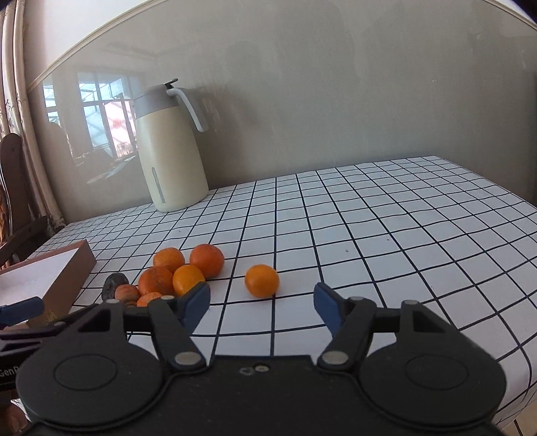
- To slide the small round fruit @ (x=261, y=279) until it touches the dark round fruit @ (x=116, y=279), which way, left or right, must the small round fruit @ (x=261, y=279) be pushed as seen in the image?
- Left
- Is it true that the dark round fruit @ (x=116, y=279) is anywhere but the right half of the image?
- Yes
